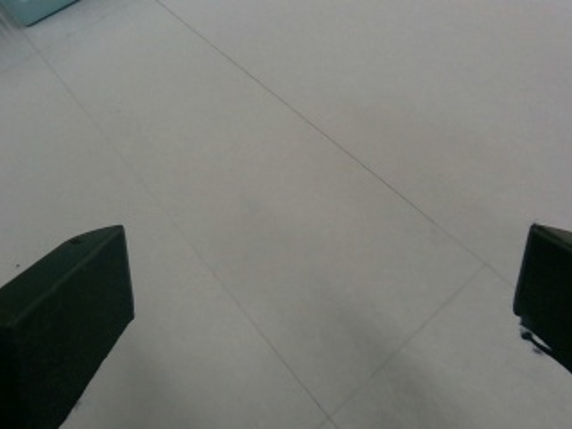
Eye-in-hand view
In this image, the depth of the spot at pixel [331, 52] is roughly 0.245 meters.
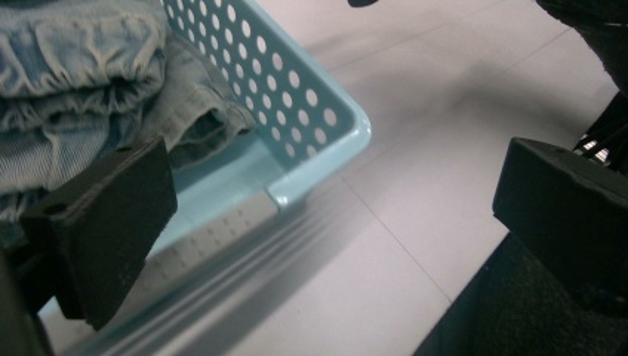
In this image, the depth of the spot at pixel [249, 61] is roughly 0.195 meters.
